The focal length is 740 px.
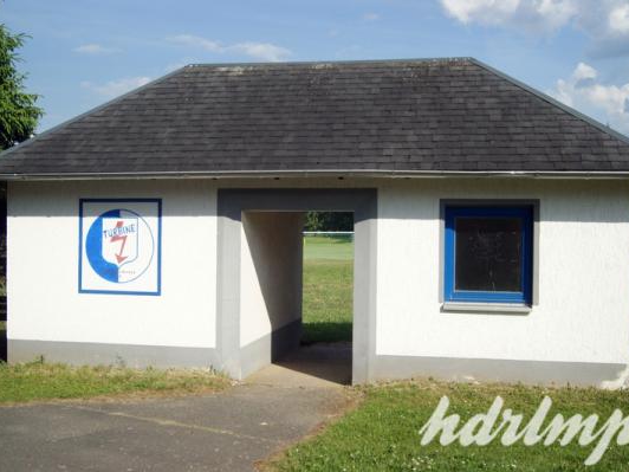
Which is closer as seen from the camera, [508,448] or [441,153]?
[508,448]

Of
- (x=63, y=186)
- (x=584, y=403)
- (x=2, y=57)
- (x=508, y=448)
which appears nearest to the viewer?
(x=508, y=448)

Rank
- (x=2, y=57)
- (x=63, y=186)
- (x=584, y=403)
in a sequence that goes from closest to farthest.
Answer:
(x=584, y=403) → (x=63, y=186) → (x=2, y=57)

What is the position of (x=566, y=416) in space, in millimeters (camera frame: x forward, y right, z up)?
(8462, 2885, -2068)

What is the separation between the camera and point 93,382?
10.2 m

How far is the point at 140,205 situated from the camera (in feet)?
35.7

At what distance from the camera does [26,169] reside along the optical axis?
35.7 ft

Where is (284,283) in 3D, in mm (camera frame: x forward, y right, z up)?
(13108, -535, -838)

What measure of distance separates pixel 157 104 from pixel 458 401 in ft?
22.2

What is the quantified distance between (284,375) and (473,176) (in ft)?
13.9

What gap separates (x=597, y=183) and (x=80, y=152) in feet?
24.4

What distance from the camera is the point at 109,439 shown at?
765cm

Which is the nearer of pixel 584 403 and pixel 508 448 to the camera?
pixel 508 448

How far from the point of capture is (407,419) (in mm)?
8324

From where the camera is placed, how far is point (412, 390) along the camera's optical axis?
972cm

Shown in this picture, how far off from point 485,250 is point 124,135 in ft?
18.8

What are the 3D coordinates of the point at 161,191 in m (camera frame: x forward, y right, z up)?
(10.83, -2.24, 0.66)

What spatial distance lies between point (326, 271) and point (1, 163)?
23.9 m

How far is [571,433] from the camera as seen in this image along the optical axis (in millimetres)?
7813

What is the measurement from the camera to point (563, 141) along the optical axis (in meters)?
10.1

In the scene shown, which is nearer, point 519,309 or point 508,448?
point 508,448

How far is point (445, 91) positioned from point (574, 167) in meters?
2.72

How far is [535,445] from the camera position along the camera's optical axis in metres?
7.38
